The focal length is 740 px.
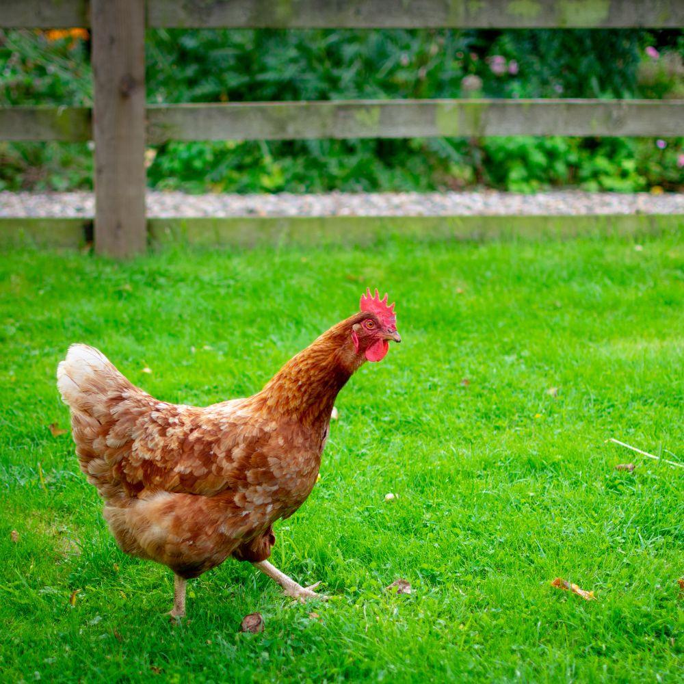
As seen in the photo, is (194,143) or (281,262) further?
(194,143)

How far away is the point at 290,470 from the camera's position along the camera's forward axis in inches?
120

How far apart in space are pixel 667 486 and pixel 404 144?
7027 mm

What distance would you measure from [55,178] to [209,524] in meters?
7.83

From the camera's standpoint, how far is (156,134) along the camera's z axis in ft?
20.9

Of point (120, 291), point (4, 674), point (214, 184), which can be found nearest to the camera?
point (4, 674)

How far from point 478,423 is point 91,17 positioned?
4.59m

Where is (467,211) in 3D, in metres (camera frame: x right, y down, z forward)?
(1.35, -1.40, 7.97)

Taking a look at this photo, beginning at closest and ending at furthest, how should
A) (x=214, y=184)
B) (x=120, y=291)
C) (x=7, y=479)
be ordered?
(x=7, y=479), (x=120, y=291), (x=214, y=184)

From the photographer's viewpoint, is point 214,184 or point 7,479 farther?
point 214,184

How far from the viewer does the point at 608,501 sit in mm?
3732

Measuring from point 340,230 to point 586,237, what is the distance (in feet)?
7.37

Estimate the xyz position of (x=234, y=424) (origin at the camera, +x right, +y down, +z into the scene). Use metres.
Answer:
(-0.45, 0.35, 3.12)

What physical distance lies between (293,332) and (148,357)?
3.50 feet

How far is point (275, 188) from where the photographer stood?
30.9 feet

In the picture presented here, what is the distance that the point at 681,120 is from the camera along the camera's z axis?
6586mm

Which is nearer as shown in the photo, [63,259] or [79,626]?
[79,626]

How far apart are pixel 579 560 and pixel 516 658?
0.68 meters

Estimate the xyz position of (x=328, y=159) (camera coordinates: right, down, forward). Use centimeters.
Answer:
(-17, -234, 952)

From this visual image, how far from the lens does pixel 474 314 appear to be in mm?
5727

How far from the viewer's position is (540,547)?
3.44m

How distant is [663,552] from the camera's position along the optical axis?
3.39 m

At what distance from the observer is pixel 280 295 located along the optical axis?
6016mm
